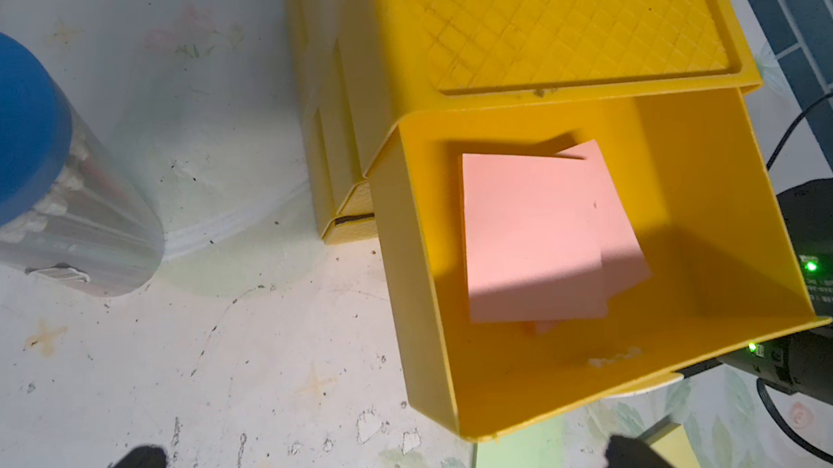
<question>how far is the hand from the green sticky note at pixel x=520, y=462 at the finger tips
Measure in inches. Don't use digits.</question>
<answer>Thirteen inches</answer>
